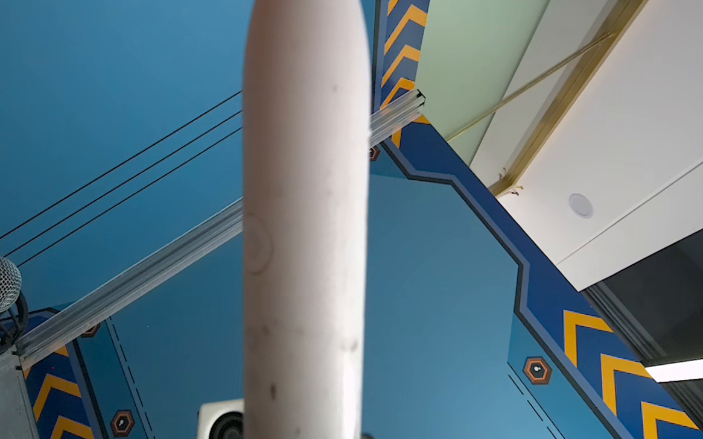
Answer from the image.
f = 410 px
which farther point column 217, row 412 or point column 299, row 371 = point column 217, row 412
point column 204, row 29 depth estimate = 19 inches
camera-to-point column 416, row 307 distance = 30 inches
point column 434, row 280 z distance from camera = 31 inches
camera-to-point column 109, row 102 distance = 19 inches
point-to-point distance point column 217, row 412–point column 411, row 394 = 22 inches
point column 109, row 102 to point column 299, row 371 straight line = 21 inches
distance camera to point column 411, row 394 = 28 inches
